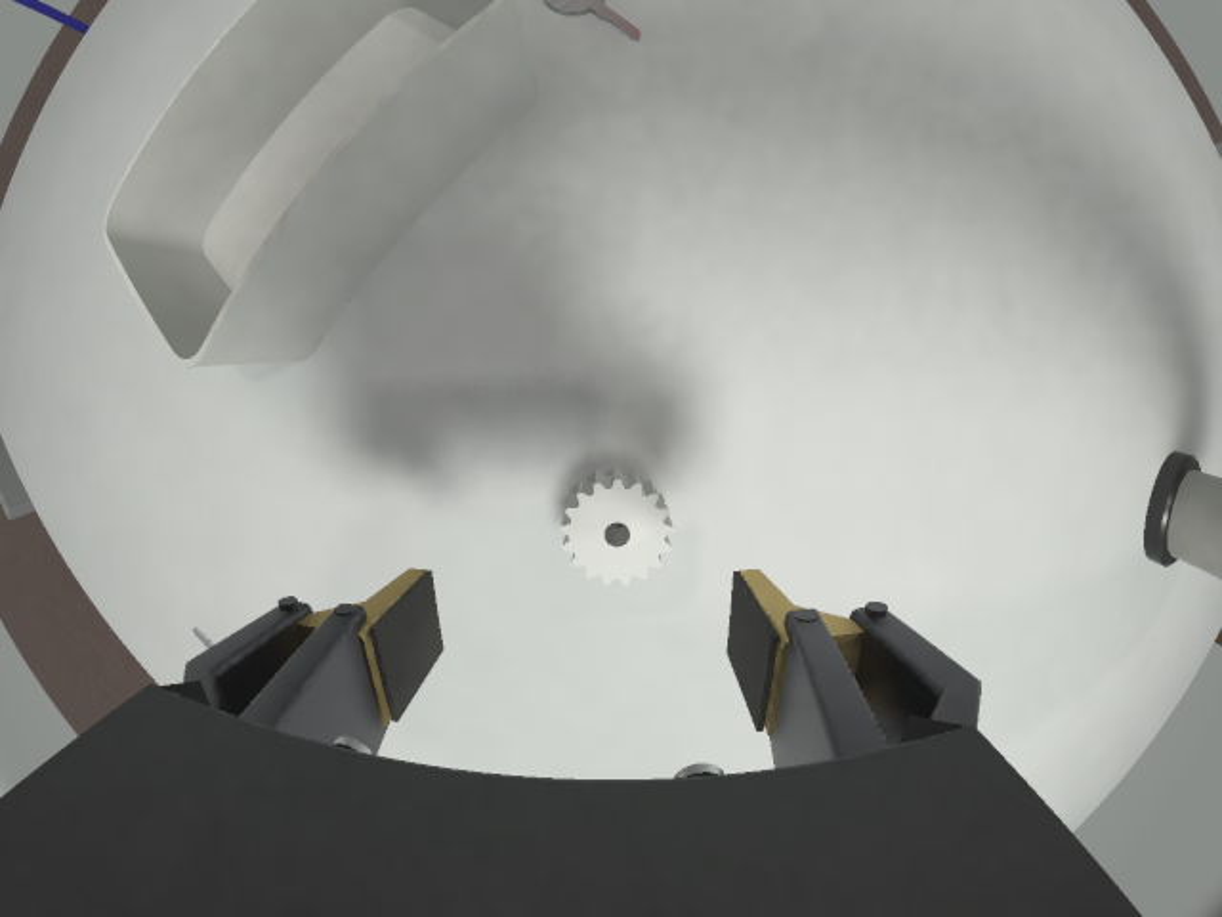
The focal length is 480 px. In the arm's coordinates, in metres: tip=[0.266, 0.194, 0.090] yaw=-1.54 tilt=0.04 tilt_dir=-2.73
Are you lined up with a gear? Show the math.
Gear: at (617, 545)
Going straight down, the gripper lands at: (590, 536)
Gap right in the picture ≈ 0.009 m
Gap up in the picture ≈ -0.004 m
Picture right, in the arm's axes = (cos(yaw), sin(yaw)) = (cos(-1.54), sin(-1.54)) = (0.031, -1.000)
Picture up, in the arm's axes = (-sin(yaw), cos(yaw)) = (1.000, 0.031)
Move = gap right × picture right + gap up × picture up = 0.009 × (0.031, -1.000) + (-0.004) × (1.000, 0.031) = (-0.004, -0.009) m
Goal = tip + move = (0.266, 0.194) + (-0.004, -0.009) = (0.262, 0.185) m
Length of the move = √((-0.004)² + (-0.009)²) = 0.010 m
Lined up (within 0.02 m)? 0.010 < 0.02, so yes
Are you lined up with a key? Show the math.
Key: at (594, 8)
Going straight down, the gripper lands at: (590, 536)
Gap right in the picture ≈ 0.003 m
Gap up in the picture ≈ 0.226 m
Picture right, in the arm's axes = (cos(yaw), sin(yaw)) = (cos(-1.54), sin(-1.54)) = (0.031, -1.000)
Picture up, in the arm's axes = (-sin(yaw), cos(yaw)) = (1.000, 0.031)
Move = gap right × picture right + gap up × picture up = 0.003 × (0.031, -1.000) + 0.226 × (1.000, 0.031) = (0.226, 0.004) m
Goal = tip + move = (0.266, 0.194) + (0.226, 0.004) = (0.492, 0.198) m
Length of the move = √(0.226² + 0.004²) = 0.226 m
Lined up (within 0.02 m)? 0.226 ≥ 0.02, so no
